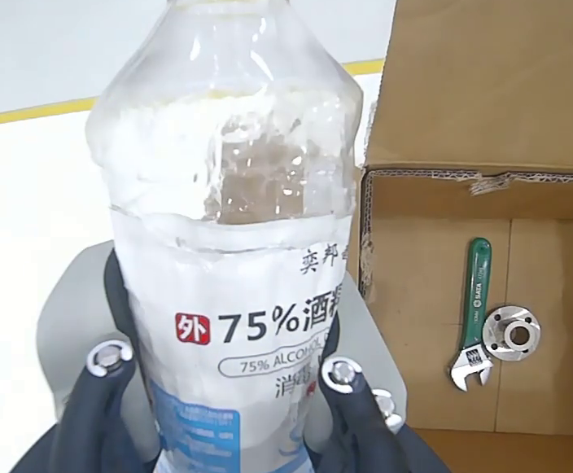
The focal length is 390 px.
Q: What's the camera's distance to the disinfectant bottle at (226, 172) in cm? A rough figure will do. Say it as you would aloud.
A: Seven centimetres
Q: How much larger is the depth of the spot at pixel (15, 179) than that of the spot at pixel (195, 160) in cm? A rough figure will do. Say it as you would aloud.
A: Thirty-five centimetres
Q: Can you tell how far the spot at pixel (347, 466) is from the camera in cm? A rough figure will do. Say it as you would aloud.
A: Seven centimetres
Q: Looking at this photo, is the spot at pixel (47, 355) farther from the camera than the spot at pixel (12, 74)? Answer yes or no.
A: No
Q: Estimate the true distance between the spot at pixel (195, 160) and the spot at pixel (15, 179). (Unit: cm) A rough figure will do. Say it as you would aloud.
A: Forty-six centimetres
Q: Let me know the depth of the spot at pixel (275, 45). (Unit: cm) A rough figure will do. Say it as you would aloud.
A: Eight centimetres
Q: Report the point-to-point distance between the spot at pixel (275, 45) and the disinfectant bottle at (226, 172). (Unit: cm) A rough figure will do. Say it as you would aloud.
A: Three centimetres
